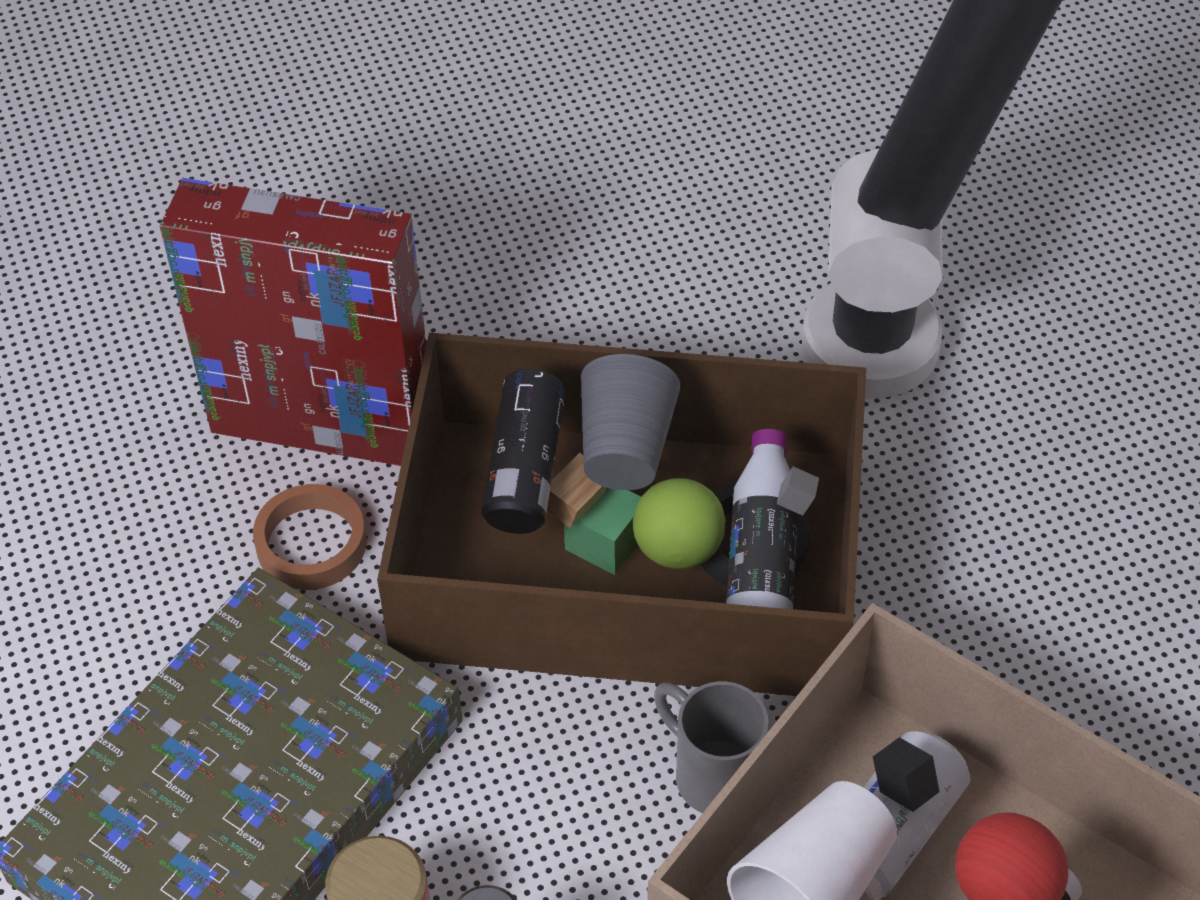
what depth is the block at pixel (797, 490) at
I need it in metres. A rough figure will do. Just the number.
1.8
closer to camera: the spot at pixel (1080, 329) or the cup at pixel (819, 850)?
cup at pixel (819, 850)
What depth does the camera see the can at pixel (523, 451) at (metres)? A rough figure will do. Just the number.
1.8
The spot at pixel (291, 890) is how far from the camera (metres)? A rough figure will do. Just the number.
1.7
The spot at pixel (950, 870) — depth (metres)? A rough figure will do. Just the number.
1.7
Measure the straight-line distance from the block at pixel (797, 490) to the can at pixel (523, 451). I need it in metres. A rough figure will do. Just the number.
0.2
